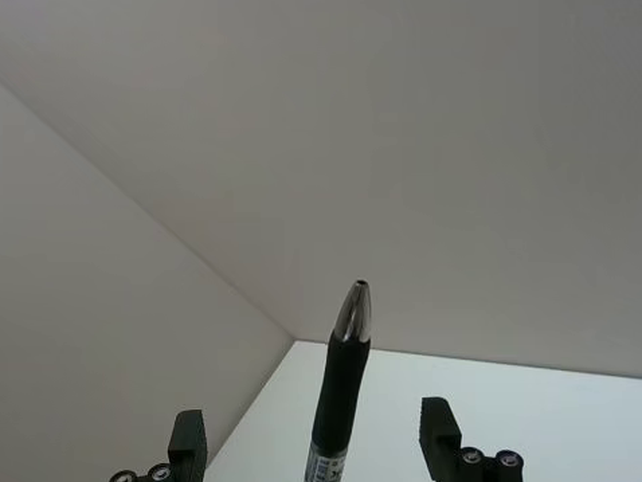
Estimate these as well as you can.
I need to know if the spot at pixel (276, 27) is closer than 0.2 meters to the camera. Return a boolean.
False
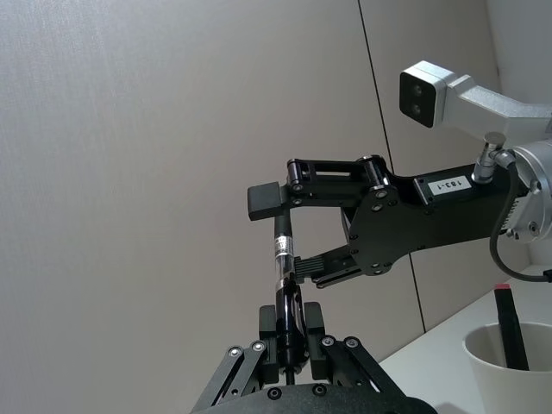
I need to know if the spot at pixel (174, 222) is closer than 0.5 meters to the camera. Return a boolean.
True
